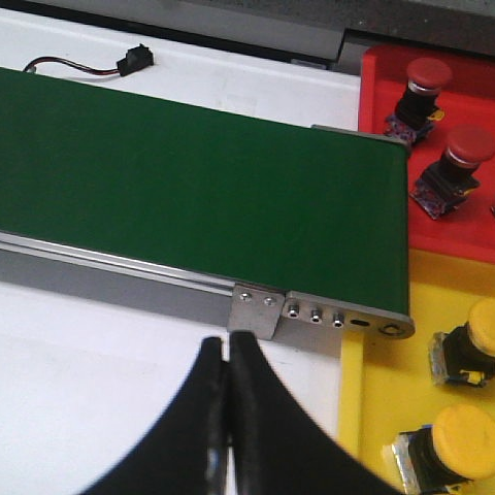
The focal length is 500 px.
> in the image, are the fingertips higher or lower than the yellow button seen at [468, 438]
higher
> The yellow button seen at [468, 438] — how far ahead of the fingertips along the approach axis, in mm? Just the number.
108
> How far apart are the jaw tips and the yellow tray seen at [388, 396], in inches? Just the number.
10.5
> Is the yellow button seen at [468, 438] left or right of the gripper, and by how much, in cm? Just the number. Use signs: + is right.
12.4
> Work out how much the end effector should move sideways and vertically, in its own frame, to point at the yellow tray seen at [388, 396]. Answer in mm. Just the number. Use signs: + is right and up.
(111, -154)
